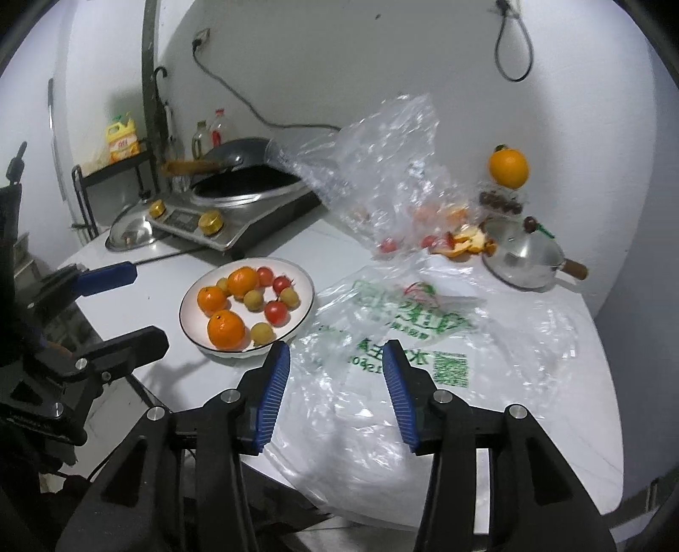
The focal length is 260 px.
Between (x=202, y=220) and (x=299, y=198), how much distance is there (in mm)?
190

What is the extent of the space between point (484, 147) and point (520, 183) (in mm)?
158

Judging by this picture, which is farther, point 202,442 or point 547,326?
point 547,326

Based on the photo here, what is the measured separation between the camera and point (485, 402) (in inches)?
8.52

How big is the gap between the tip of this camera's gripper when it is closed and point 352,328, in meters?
0.18

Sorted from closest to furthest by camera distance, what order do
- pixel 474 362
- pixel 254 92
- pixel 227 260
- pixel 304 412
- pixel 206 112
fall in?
pixel 304 412 → pixel 474 362 → pixel 227 260 → pixel 254 92 → pixel 206 112

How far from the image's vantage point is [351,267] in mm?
419

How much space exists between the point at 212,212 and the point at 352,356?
0.985ft

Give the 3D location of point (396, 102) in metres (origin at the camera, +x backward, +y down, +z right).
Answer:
(-0.406, -0.329, 0.114)

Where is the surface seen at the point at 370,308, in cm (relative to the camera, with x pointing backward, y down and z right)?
(-33.7, 4.1, 4.5)

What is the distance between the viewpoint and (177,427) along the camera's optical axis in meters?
0.06

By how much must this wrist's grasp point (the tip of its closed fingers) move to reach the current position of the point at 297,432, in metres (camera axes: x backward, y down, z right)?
(-0.073, 0.101, -0.035)

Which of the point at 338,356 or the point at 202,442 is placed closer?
the point at 202,442

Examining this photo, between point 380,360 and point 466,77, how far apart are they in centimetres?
66.1

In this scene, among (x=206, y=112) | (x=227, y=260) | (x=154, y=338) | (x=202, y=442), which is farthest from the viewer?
(x=206, y=112)

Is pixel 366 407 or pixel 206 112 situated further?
pixel 206 112

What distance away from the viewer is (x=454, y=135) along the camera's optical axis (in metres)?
0.54

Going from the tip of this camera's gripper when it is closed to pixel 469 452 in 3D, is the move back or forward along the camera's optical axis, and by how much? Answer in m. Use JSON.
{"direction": "back", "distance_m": 0.080}

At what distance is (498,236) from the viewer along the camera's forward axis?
1.243 feet

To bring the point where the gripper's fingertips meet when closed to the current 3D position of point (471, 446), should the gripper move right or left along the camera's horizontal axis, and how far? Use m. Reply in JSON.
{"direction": "right", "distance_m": 0.035}

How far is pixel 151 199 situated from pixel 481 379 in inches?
31.85

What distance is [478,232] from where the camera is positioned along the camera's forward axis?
0.49 metres

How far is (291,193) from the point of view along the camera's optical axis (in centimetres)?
47.7

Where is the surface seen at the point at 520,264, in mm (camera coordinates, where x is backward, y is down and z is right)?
(-344, -20, 297)

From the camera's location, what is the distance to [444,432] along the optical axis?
6.0 centimetres

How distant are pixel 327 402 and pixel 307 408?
2.0 centimetres

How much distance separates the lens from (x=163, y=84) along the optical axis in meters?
0.73
